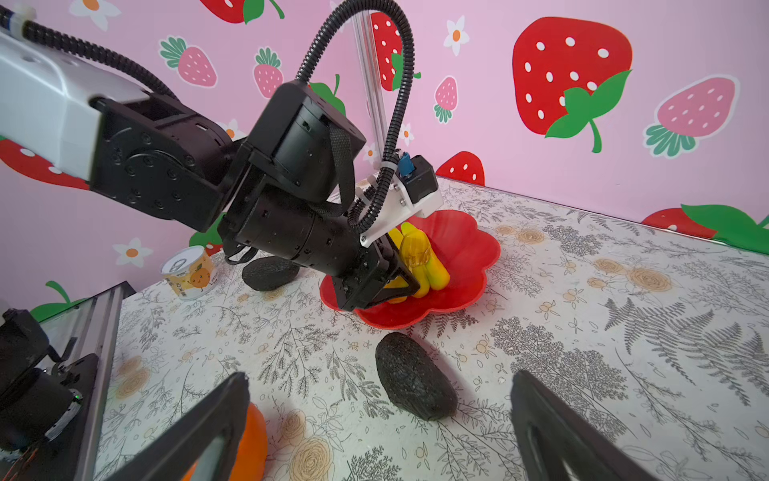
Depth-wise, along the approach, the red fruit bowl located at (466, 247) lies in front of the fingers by 12 inches.
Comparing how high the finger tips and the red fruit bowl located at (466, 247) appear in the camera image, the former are lower.
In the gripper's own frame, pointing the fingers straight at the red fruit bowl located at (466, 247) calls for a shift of 5 inches right and 5 inches down.
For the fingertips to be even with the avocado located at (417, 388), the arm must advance 4 inches.
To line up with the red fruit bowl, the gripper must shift right.
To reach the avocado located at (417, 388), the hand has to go right.
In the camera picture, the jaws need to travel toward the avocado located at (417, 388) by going down.
